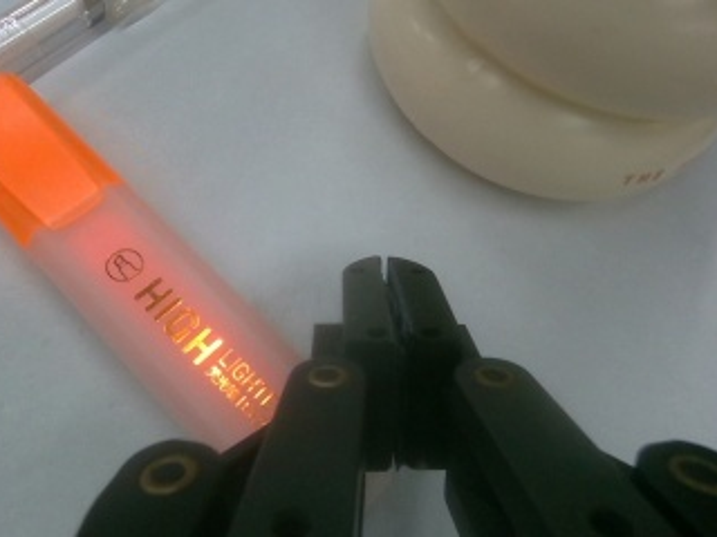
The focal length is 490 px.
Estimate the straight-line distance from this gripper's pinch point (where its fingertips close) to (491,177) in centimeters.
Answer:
4.7

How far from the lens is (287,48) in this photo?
5.67 inches

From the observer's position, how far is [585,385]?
123 mm

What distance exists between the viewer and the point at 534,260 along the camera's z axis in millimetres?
133

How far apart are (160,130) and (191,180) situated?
0.055ft

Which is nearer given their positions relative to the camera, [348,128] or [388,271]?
[388,271]

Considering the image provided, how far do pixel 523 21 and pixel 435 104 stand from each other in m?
0.030

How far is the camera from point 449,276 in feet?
0.412

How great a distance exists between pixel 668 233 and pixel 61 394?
0.164m

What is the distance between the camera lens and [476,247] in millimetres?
130

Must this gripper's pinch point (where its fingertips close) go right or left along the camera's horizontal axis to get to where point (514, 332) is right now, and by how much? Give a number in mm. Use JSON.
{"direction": "right", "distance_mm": 35}

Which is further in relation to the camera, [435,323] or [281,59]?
[281,59]

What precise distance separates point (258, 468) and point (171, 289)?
0.055 meters

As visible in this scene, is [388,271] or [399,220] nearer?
[388,271]

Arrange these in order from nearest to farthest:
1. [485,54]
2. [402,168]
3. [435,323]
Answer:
[435,323] < [485,54] < [402,168]

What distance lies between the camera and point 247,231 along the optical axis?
0.118 metres

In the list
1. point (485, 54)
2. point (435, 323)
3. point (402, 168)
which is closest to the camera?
point (435, 323)

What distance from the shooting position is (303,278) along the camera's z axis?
11.7 centimetres

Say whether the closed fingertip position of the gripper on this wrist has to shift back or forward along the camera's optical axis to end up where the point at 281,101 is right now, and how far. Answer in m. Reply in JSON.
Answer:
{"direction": "forward", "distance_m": 0.022}

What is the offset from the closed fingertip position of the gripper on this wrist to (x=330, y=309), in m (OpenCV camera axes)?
(-0.011, 0.002, 0.001)

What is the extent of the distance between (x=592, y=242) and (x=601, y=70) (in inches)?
2.26

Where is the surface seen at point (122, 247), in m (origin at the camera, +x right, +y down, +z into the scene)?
(-0.049, -0.004, 0.098)

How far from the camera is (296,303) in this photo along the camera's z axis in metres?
0.114

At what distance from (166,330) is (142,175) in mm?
45

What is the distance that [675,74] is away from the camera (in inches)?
3.63

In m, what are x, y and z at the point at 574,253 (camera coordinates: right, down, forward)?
(0.059, -0.004, 0.137)

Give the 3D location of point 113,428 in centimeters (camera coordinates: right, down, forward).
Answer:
(-5.0, 3.2, 9.5)
